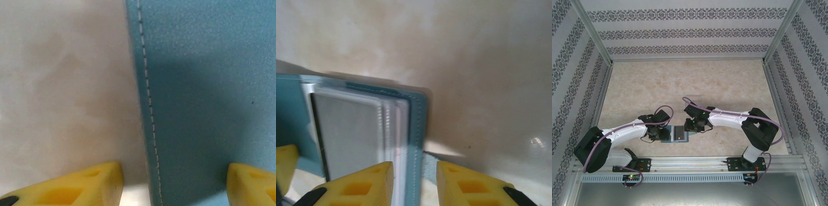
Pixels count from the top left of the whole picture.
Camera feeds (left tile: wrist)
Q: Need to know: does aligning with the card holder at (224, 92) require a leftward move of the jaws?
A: no
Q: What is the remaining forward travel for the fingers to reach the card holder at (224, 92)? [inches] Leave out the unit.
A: 0.3
